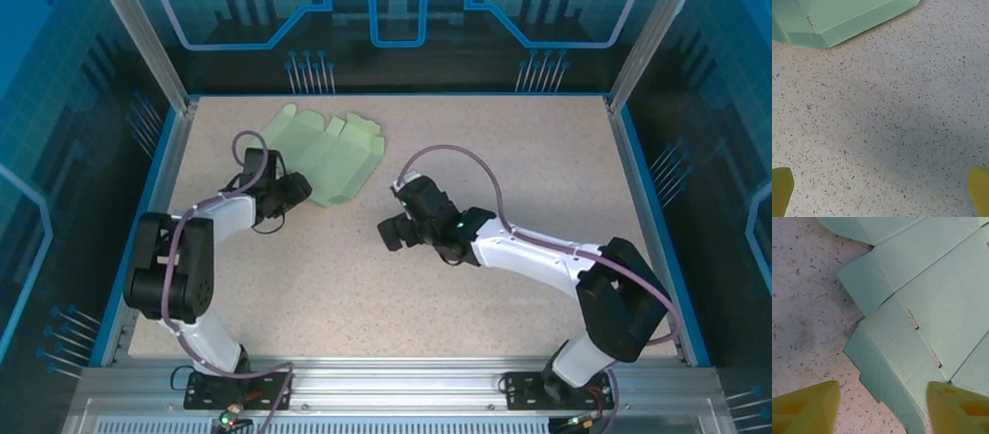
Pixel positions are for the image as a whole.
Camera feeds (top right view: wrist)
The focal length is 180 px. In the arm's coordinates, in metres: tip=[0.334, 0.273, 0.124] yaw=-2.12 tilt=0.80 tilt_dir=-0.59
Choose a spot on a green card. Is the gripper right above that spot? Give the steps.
Green card: at (836, 18)
Spot straight below the gripper: (875, 174)
Offset right in the picture ~ -0.058 m
Offset up in the picture ~ 0.220 m
Picture right, in the arm's axes = (cos(yaw), sin(yaw)) = (cos(-2.12), sin(-2.12)) = (-0.522, -0.853)
Picture up, in the arm's axes = (-sin(yaw), cos(yaw)) = (0.853, -0.522)
Move = offset right * picture right + offset up * picture up = -0.058 * (-0.522, -0.853) + 0.220 * (0.853, -0.522) = (0.218, -0.065) m
New position = tip + move = (0.334, 0.273) + (0.218, -0.065) = (0.552, 0.208) m
Distance to move = sqrt(0.218**2 + (-0.065)**2) = 0.227 m
Lined up (within 0.02 m)? 0.227 >= 0.02, so no
